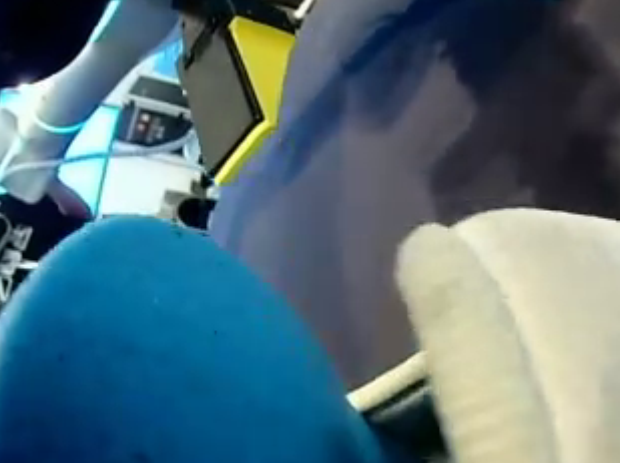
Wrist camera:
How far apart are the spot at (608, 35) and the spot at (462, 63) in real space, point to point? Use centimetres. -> Just about 10.5 cm.
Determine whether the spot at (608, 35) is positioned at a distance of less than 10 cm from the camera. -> no
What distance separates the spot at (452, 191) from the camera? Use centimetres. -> It's 21.6 cm away.
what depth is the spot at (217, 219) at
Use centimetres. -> It's 92.3 cm away.
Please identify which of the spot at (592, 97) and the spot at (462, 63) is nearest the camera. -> The spot at (592, 97) is the nearer one.
